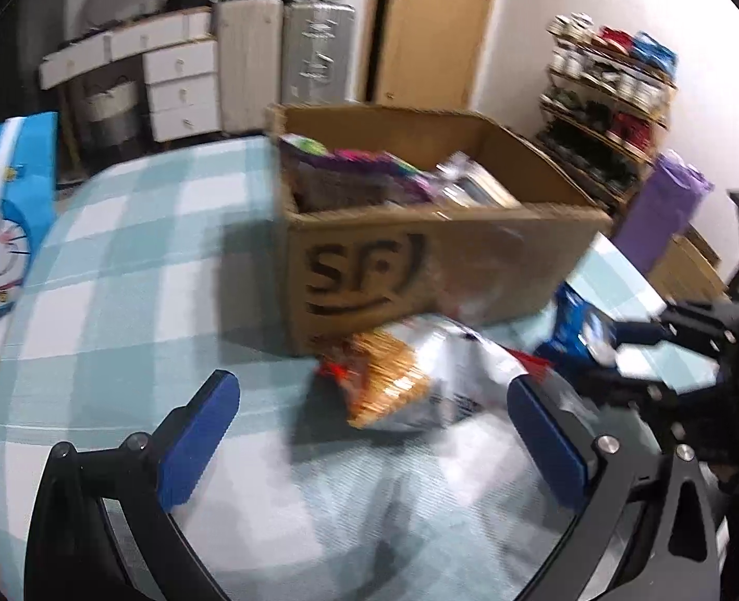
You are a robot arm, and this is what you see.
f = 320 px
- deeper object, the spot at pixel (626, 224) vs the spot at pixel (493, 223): The spot at pixel (626, 224).
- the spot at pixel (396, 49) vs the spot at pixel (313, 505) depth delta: 136.7 cm.
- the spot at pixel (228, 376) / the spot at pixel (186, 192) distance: 29.6 cm.
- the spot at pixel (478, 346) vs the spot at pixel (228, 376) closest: The spot at pixel (228, 376).
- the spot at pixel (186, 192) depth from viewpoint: 30.4 cm.
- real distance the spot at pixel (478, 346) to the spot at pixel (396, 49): 205.2 cm.
